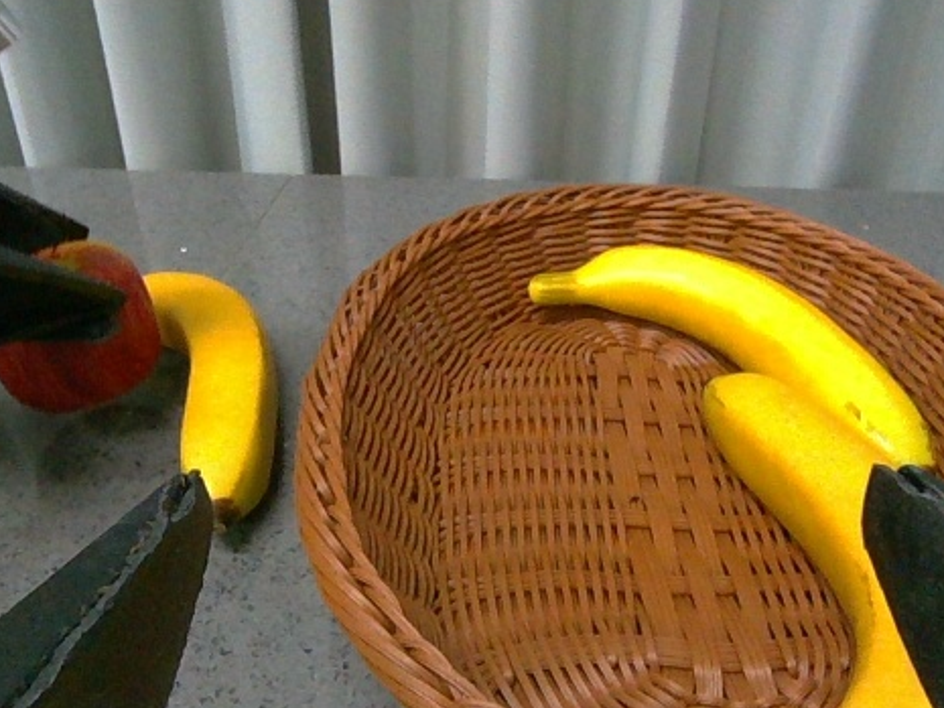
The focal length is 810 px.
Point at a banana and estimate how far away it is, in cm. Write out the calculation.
Pixel: (715, 299)
Endpoints: (587, 261), (911, 402)
Size in pixels = √((911 - 587)² + (402 - 261)²) = 353 px
True size ≈ 15.6 cm
Distance = focal length · true size / size in pixels = 810 · 15.6 / 353 = 35.8 cm
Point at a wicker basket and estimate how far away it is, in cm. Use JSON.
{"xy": [538, 550], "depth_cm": 28.4}
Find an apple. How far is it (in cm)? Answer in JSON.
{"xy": [74, 374], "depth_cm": 31.8}
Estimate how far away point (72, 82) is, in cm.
63.0
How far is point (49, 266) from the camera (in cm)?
28.9
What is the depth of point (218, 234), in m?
0.53
